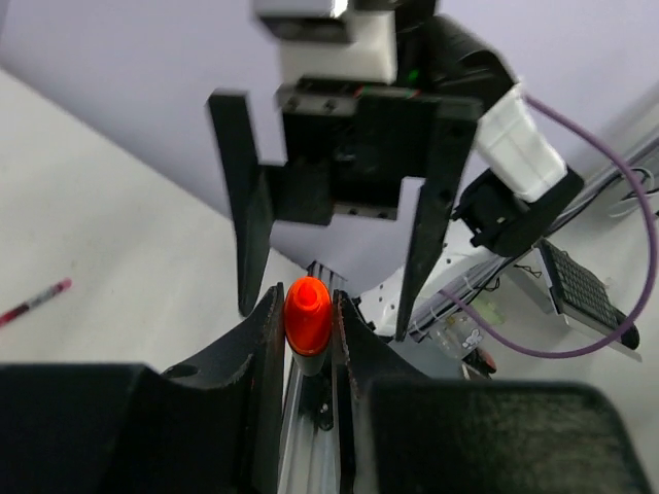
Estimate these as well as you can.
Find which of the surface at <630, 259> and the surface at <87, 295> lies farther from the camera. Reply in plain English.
Probably the surface at <630, 259>.
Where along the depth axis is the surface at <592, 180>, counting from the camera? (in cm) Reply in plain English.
Depth: 76.0 cm.
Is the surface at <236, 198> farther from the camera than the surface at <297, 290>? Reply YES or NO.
YES
